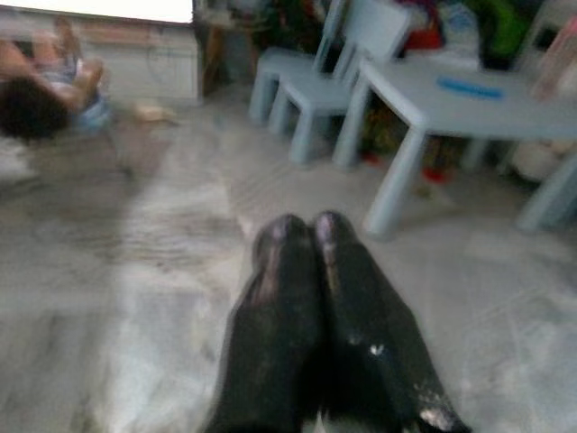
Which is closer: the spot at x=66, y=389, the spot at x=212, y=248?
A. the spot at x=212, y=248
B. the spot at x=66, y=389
B
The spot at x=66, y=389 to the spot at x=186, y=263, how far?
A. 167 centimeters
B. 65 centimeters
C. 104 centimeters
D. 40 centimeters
D
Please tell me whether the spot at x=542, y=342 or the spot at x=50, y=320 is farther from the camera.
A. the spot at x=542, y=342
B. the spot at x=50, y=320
A
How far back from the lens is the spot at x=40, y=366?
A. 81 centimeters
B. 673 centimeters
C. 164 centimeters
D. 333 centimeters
A
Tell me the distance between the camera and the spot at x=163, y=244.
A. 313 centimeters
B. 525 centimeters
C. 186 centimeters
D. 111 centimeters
D
